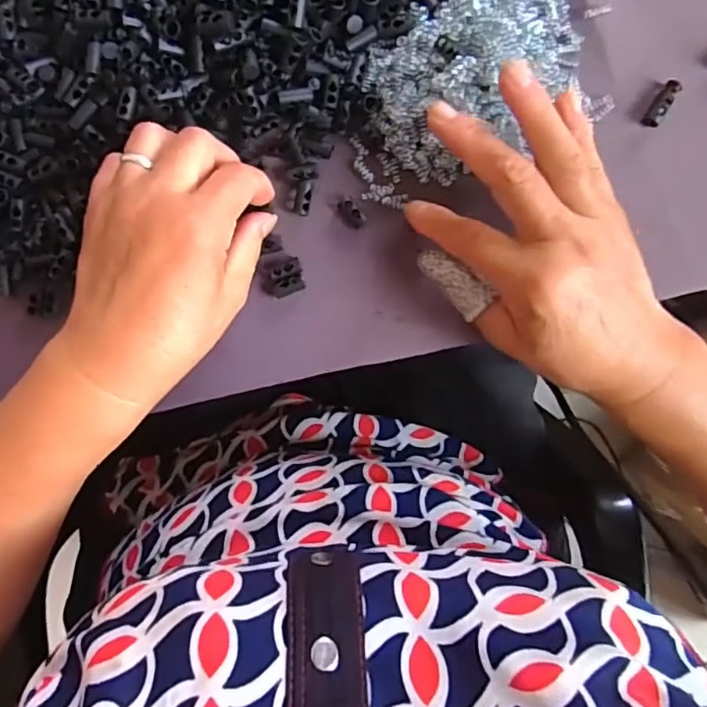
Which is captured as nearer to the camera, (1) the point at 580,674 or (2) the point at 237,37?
(1) the point at 580,674

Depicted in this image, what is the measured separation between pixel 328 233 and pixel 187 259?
101 mm

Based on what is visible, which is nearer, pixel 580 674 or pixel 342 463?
pixel 580 674

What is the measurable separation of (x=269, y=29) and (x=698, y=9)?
23.4cm

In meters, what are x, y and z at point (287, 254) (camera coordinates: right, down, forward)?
(-0.038, -0.057, 0.319)

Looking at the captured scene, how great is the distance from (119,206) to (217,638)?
0.182m

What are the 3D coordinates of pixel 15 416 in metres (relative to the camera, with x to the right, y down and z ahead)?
(-0.158, 0.029, 0.260)

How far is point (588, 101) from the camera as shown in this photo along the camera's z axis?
311mm

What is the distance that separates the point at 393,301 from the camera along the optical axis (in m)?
0.330

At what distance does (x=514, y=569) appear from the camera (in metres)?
0.256

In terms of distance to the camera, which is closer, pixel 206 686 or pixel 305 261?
pixel 206 686

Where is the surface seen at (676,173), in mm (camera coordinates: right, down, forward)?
(175, -99, 319)

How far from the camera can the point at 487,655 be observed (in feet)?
0.729

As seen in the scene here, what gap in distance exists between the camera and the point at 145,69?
0.283 meters

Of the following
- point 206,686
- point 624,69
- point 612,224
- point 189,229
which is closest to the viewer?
point 206,686

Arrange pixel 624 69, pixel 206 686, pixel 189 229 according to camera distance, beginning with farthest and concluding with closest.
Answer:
pixel 624 69, pixel 189 229, pixel 206 686

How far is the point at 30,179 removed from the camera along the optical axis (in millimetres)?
297

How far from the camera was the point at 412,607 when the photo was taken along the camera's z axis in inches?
9.30

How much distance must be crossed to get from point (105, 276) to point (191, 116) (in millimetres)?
106

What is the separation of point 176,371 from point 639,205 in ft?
0.866

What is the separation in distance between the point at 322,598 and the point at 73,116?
0.269 meters

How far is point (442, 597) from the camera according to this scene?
23.9cm

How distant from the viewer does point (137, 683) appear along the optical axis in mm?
205
